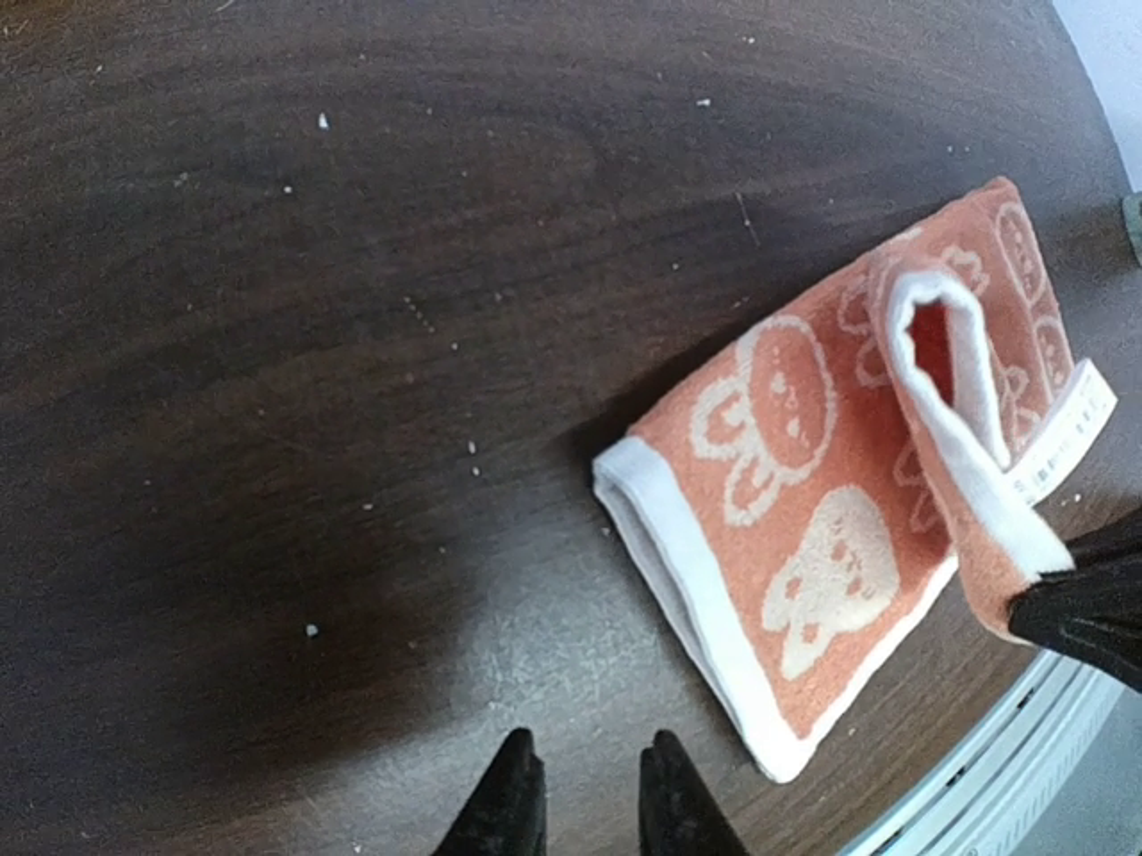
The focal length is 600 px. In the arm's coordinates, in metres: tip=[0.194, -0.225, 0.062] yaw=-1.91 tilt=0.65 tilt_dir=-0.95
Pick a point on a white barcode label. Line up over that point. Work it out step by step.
White barcode label: pixel (1080, 411)
Where the gripper would land: (505, 675)
Gap right in the image ≈ 0.105 m
Gap up in the image ≈ 0.063 m
Image right, in the arm's axes = (cos(yaw), sin(yaw)) = (cos(-1.91), sin(-1.91)) = (-0.333, -0.943)
Image up, in the arm's axes = (-sin(yaw), cos(yaw)) = (0.943, -0.333)
Move = gap right × image right + gap up × image up = 0.105 × (-0.333, -0.943) + 0.063 × (0.943, -0.333) = (0.024, -0.120) m
Target = tip + move = (0.194, -0.225) + (0.024, -0.120) = (0.218, -0.345) m
Length of the move = √(0.024² + (-0.120)²) = 0.122 m
Lined up before the move (within 0.02 m)? 0.122 ≥ 0.02, so no
